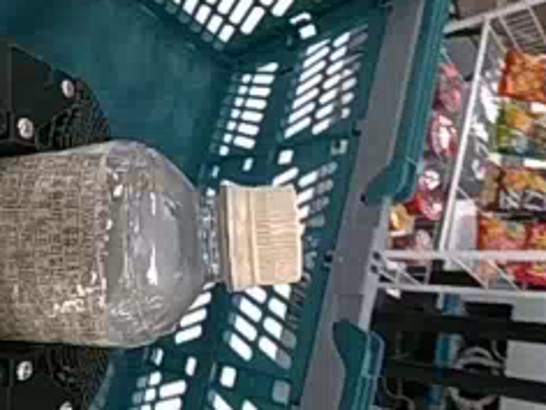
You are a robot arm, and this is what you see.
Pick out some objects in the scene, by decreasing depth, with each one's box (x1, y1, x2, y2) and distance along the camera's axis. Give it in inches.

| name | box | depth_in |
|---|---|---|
| red snack bag | [435, 63, 465, 114] | 60.4 |
| red snack bag | [426, 109, 458, 160] | 57.8 |
| red snack bag | [393, 229, 433, 266] | 56.2 |
| red snack bag | [405, 188, 444, 220] | 56.0 |
| green snack bag | [495, 100, 534, 158] | 51.9 |
| red snack bag | [477, 213, 527, 283] | 48.9 |

